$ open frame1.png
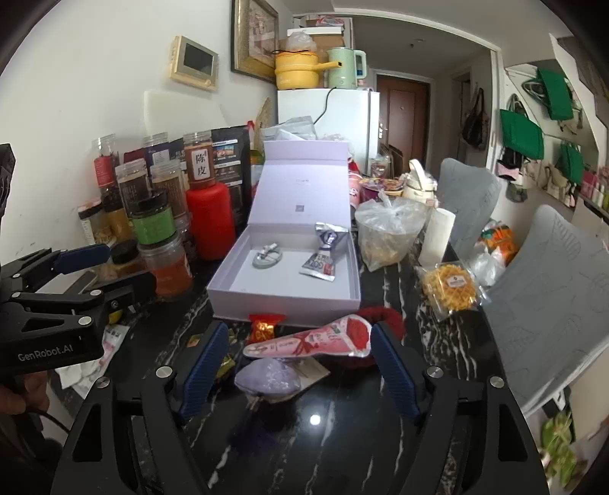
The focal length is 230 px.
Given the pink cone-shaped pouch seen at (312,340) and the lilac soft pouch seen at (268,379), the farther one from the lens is the pink cone-shaped pouch.
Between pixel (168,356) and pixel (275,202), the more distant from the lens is pixel (275,202).
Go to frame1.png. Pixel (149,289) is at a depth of 5.1 in.
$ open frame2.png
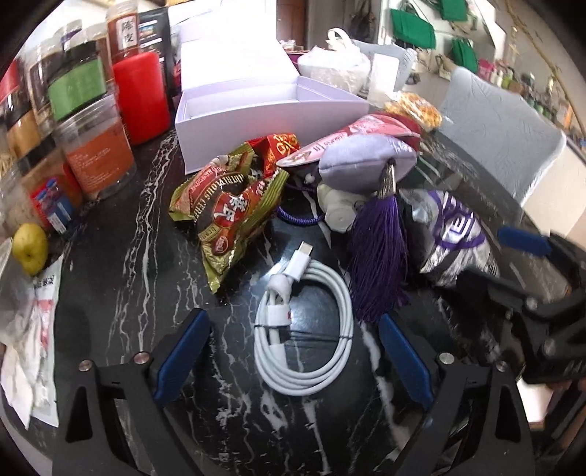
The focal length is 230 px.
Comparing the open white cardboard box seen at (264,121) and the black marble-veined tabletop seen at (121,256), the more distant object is the open white cardboard box.
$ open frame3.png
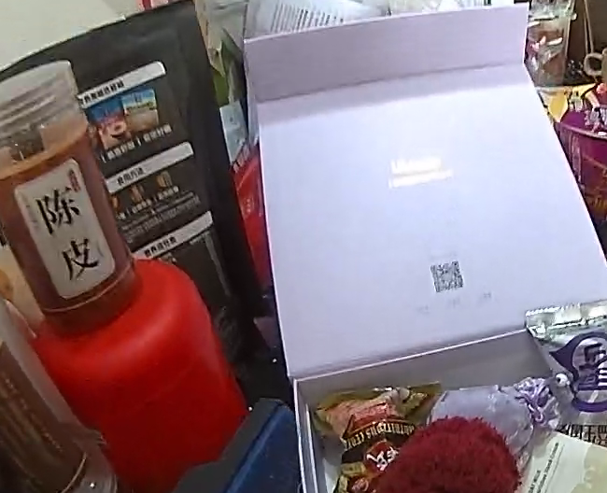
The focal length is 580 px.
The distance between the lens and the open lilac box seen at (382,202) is 15.5 in.
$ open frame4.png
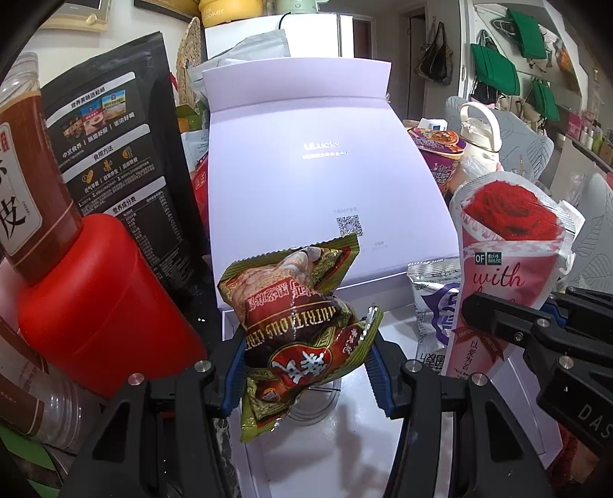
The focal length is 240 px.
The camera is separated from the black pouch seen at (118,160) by 5.1 in.
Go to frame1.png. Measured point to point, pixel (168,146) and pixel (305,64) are 34.3 in apart.
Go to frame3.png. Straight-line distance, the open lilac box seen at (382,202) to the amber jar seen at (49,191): 9.1 in.
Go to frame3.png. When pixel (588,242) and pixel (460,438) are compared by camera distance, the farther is pixel (588,242).
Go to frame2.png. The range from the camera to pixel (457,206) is 4.5 in.
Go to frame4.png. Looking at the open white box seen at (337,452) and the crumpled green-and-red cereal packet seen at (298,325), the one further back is the open white box.
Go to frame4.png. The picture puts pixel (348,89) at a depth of 9.1 in.
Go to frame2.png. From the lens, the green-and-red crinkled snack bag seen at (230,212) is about 4.7 in away.
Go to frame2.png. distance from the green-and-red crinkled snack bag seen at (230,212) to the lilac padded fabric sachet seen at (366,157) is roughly 3.1 in
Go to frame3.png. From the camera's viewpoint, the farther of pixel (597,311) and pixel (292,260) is pixel (292,260).
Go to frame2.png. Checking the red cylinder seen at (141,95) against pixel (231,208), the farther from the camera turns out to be the red cylinder seen at (141,95).
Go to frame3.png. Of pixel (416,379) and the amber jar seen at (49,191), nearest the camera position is the amber jar seen at (49,191).
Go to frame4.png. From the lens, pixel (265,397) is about 3.3 in away.
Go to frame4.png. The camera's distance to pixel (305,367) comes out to 2.9 in.
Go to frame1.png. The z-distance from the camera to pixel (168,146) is 15.6 in.
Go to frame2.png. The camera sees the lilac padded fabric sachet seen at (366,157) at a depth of 4.1 in.
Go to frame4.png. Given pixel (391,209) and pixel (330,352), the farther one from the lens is pixel (391,209).
